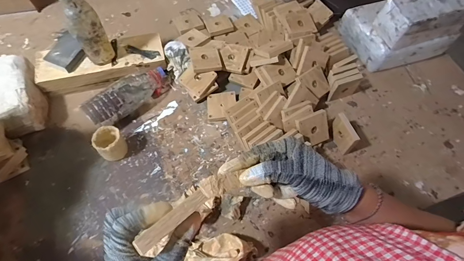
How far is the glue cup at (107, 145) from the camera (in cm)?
68.2
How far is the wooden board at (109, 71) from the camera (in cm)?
78.7
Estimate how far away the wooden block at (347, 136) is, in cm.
71.4
